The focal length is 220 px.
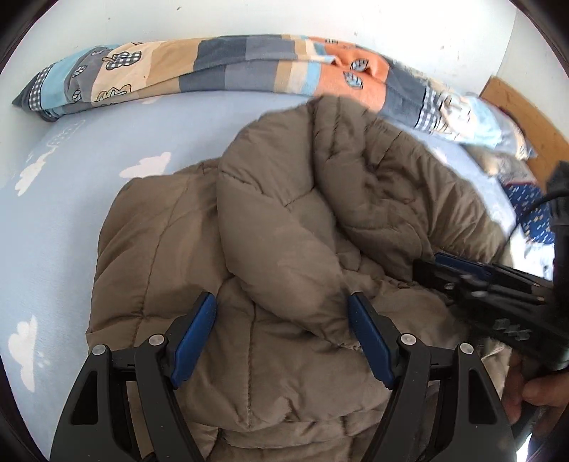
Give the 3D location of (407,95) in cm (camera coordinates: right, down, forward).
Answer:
(31.5, -36.2, 40.3)

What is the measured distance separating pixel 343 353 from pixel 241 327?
0.050 meters

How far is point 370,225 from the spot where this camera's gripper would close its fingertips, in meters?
0.074

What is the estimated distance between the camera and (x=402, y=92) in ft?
1.318

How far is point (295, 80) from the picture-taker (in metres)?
0.391

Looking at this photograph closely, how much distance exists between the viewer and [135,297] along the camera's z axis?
4.13 inches

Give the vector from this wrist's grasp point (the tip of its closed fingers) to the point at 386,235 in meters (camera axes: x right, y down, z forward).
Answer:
(0.073, -0.036, 0.011)

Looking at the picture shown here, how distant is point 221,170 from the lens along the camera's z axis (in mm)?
133

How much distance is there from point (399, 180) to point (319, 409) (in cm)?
18.5

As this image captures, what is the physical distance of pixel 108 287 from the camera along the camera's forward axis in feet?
0.347

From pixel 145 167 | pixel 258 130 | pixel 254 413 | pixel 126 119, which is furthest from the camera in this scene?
pixel 126 119

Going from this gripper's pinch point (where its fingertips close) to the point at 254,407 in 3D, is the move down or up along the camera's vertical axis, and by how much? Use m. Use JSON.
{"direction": "down", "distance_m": 0.042}

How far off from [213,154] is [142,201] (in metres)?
0.161

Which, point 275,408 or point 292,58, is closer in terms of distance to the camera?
point 275,408

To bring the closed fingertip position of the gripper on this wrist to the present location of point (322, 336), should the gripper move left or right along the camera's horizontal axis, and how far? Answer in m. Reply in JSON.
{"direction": "right", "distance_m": 0.019}

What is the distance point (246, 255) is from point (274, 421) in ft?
0.278

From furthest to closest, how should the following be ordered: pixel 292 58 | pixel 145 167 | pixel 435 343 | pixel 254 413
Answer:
pixel 292 58 → pixel 145 167 → pixel 435 343 → pixel 254 413

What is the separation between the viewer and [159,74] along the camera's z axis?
333 millimetres

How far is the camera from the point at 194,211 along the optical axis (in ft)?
0.456

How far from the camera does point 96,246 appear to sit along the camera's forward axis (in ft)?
0.565

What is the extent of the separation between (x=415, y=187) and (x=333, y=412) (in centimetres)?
19.1

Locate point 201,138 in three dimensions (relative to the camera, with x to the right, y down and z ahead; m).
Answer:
(-0.125, -0.151, 0.294)

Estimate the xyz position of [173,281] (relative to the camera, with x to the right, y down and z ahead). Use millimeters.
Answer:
(-63, 25, 112)

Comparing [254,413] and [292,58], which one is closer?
[254,413]

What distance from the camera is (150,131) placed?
296mm

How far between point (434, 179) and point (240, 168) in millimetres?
182

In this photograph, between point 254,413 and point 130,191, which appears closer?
point 254,413
